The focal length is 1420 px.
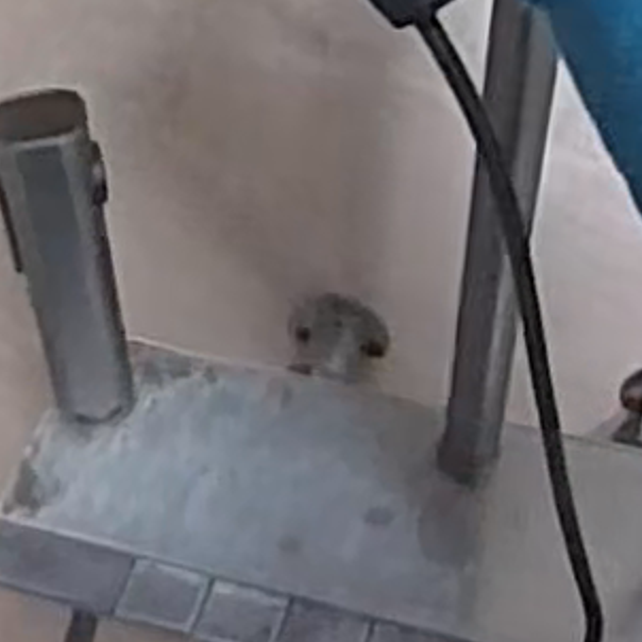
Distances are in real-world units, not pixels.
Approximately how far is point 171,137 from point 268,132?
0.141 ft

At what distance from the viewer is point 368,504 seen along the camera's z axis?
556 mm

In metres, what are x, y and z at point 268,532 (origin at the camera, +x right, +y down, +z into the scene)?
(-0.020, 0.083, 0.550)

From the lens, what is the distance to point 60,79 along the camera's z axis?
23.06 inches

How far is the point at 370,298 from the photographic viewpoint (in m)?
0.653

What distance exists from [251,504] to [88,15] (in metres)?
0.204

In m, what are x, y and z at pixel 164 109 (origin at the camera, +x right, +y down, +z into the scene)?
(-0.064, -0.086, 0.586)

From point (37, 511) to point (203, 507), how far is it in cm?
6.7

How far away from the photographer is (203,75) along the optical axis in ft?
1.871

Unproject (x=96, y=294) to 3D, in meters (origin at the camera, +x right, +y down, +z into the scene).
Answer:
(-0.085, -0.010, 0.536)

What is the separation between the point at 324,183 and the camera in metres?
0.599

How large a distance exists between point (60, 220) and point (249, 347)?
194 millimetres

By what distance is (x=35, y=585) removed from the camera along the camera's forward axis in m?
0.540

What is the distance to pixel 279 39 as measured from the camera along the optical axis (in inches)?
21.65

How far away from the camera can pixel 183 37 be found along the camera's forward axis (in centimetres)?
56.0

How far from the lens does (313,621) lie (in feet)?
1.721

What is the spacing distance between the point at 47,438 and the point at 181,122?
0.468 ft
